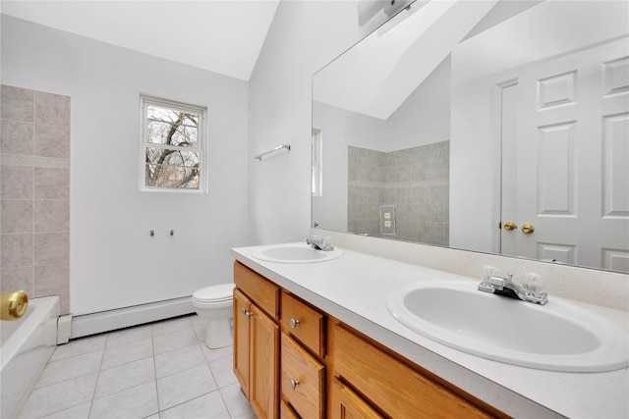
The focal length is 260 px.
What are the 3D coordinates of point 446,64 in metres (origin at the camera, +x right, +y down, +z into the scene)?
(0.54, -0.59, 1.05)

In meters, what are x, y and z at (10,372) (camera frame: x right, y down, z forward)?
(-1.45, 0.78, 1.24)

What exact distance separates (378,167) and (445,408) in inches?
42.9

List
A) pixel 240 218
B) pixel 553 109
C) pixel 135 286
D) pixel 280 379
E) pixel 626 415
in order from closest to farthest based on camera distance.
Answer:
pixel 626 415
pixel 553 109
pixel 280 379
pixel 135 286
pixel 240 218

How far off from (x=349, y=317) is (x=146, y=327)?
2.49 meters

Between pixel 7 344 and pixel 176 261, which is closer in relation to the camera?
pixel 7 344

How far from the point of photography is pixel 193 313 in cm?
264

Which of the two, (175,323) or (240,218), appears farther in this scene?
(240,218)

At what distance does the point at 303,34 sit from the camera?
1.95m

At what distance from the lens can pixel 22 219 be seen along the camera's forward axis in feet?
6.38

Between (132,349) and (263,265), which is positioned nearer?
(263,265)

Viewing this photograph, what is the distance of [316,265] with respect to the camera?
1.15 meters

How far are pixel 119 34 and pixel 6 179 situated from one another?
1430 millimetres

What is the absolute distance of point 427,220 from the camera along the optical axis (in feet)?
3.76

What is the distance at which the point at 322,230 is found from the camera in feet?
5.82

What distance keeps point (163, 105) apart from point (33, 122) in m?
0.94

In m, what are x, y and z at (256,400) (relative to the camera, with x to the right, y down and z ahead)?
(-0.27, 0.90, 1.22)

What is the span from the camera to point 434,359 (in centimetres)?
47

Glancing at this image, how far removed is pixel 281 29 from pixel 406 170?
1.85 m

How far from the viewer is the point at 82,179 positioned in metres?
2.14

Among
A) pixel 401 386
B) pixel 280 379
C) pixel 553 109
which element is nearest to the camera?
pixel 401 386

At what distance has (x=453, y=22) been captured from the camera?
104cm

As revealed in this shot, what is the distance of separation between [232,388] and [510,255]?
5.47 ft
